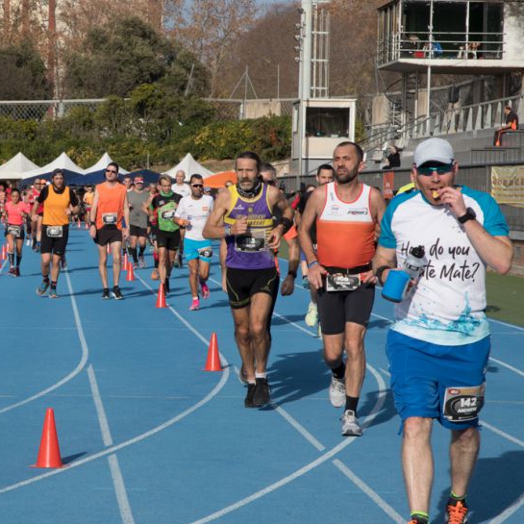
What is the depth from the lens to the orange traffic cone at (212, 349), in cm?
1346.9
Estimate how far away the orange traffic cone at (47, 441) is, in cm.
871.9
